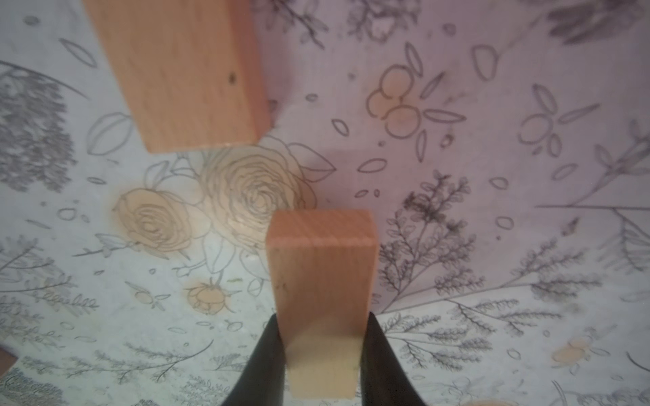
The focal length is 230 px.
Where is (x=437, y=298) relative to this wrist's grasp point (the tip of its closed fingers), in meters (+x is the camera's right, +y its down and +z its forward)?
(0.048, -0.011, 0.001)

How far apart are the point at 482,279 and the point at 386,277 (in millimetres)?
38

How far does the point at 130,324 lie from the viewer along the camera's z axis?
0.383 feet

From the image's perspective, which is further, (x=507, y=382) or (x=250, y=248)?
(x=507, y=382)

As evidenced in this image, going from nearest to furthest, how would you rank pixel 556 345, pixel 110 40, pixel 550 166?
pixel 110 40 < pixel 550 166 < pixel 556 345

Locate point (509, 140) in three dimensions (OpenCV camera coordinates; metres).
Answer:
(0.054, -0.016, 0.066)

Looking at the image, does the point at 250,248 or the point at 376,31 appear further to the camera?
the point at 250,248

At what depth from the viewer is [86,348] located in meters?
0.129

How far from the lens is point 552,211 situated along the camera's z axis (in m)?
0.075

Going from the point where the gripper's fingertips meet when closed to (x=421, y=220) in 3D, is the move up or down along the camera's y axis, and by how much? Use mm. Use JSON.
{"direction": "up", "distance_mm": 44}

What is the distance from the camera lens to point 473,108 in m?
0.062

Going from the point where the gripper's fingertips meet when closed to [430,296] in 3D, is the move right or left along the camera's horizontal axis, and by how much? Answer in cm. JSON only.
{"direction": "right", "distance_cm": 4.6}

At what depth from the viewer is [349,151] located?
69 mm

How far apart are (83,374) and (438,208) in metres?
0.223

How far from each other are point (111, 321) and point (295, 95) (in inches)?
5.57

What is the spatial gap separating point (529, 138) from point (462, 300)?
0.210ft

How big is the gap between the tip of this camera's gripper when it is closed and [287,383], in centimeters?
6.5

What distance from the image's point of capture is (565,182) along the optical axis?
7.1 cm

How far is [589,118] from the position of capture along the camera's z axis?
0.204 ft

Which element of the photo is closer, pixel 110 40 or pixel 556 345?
pixel 110 40

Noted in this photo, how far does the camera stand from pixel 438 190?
0.242ft

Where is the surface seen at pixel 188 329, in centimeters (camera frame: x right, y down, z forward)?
(-6.8, 6.3, 11.7)

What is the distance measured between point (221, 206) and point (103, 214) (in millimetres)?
46

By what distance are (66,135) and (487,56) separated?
0.125 metres

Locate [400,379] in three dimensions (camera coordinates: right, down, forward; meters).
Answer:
(0.022, 0.046, 0.063)

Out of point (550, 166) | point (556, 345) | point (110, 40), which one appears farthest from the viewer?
point (556, 345)

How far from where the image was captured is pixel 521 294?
93 millimetres
